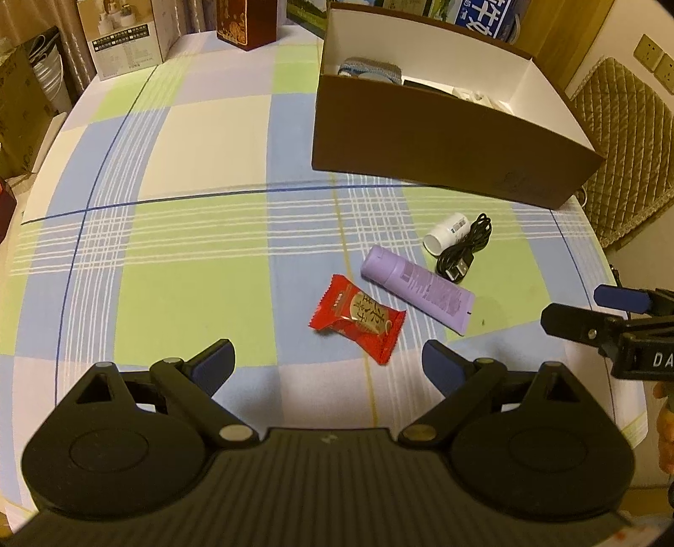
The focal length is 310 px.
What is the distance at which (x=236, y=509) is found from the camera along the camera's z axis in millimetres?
39

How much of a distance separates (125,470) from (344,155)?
0.310 metres

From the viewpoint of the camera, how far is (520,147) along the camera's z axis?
0.863 feet

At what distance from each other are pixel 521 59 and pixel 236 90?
1.497 ft

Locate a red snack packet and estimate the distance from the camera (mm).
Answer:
(358,322), 227 mm

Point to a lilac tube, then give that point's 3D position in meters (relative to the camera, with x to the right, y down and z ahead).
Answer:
[415,288], at (0.072, 0.018, 0.254)

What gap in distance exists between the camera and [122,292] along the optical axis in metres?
0.246

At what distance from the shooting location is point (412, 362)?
24.6cm

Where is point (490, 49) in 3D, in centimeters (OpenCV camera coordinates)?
(25.3, -34.3, 35.7)

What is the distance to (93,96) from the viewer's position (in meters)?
0.368

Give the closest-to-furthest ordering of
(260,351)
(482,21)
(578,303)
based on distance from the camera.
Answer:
(260,351), (578,303), (482,21)

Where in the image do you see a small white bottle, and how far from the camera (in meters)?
(446, 232), 0.279 meters

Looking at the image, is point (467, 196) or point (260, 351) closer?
point (260, 351)

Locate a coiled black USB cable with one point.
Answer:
[465,248]

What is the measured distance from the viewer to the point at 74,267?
0.816 feet

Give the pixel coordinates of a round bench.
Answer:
[168, 139]

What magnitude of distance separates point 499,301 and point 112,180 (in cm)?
45.0

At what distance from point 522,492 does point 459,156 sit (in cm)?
31.2

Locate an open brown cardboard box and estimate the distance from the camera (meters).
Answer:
(442, 147), 0.281 meters

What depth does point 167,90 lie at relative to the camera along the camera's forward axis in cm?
37.7

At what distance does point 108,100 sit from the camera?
1.194 feet

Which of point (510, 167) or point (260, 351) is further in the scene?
point (510, 167)

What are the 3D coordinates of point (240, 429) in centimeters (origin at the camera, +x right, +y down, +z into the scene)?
(-2.0, 3.6, 6.1)
